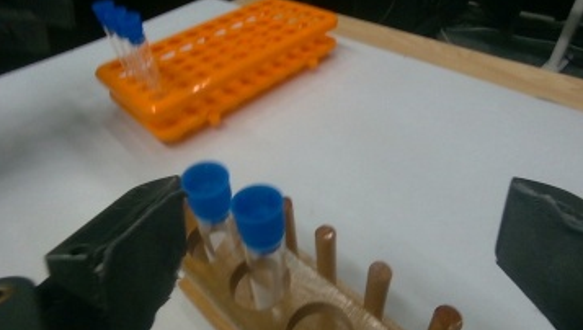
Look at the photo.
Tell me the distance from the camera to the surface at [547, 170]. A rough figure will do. 266 millimetres
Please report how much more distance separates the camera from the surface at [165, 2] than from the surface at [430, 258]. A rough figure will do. 993 millimetres
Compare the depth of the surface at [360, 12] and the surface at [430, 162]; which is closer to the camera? The surface at [430, 162]
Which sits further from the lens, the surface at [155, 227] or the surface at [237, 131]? The surface at [237, 131]
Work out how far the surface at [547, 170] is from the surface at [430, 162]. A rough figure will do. 88 millimetres
